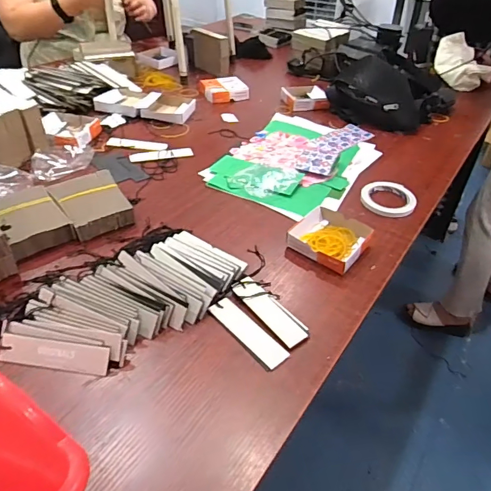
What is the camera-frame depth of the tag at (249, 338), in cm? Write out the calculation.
Edge pixels: (215, 304), (281, 364)
Real span parallel to the image plane ≈ 11.6 cm
Apparent span = sqrt((281 - 215)^2 + (364 - 304)^2) = 89 px
Focal length ≈ 420 px
Depth = focal length * real span / apparent span = 420 * 11.6 / 89 = 54.7 cm
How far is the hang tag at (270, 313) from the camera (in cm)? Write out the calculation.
Edge pixels: (238, 282), (302, 342)
Real span parallel to the image plane ≈ 12.1 cm
Apparent span = sqrt((302 - 238)^2 + (342 - 282)^2) = 88 px
Depth = focal length * real span / apparent span = 420 * 12.1 / 88 = 57.8 cm
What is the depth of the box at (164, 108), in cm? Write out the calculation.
Edge pixels: (140, 109), (189, 118)
Real span parallel to the image plane ≈ 12.5 cm
Apparent span = sqrt((189 - 140)^2 + (118 - 109)^2) = 50 px
Depth = focal length * real span / apparent span = 420 * 12.5 / 50 = 105.0 cm
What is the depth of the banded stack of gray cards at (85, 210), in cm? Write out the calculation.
Edge pixels: (46, 187), (134, 221)
Real span parallel to the image plane ≈ 15.8 cm
Apparent span = sqrt((134 - 46)^2 + (221 - 187)^2) = 94 px
Depth = focal length * real span / apparent span = 420 * 15.8 / 94 = 70.6 cm
